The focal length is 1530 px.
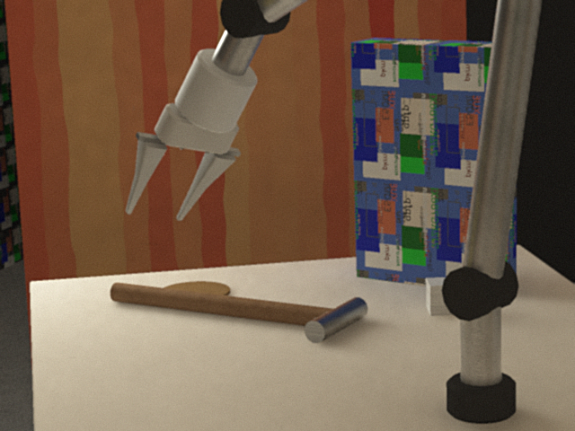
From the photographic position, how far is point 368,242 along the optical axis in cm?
202.2

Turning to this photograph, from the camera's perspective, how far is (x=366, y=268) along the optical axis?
2.033m

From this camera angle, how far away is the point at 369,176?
2001 mm

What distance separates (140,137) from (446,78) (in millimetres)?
435

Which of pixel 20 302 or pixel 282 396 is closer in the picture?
pixel 282 396

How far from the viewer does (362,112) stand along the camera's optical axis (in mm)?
1988

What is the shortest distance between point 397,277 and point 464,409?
0.534 meters

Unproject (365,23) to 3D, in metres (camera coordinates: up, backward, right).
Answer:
(0.300, -2.391, 0.121)

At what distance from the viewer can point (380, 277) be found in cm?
202.3

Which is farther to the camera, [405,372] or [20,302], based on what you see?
[20,302]

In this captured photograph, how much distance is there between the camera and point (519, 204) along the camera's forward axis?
5.309 m

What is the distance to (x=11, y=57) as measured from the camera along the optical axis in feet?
7.577

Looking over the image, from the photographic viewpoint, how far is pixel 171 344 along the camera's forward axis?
1776 mm

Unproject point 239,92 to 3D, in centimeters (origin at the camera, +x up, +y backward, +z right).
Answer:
(13.3, -165.6, -5.2)

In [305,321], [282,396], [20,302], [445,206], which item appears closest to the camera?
[282,396]

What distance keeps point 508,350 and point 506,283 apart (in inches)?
9.88

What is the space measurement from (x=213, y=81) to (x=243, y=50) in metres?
0.046

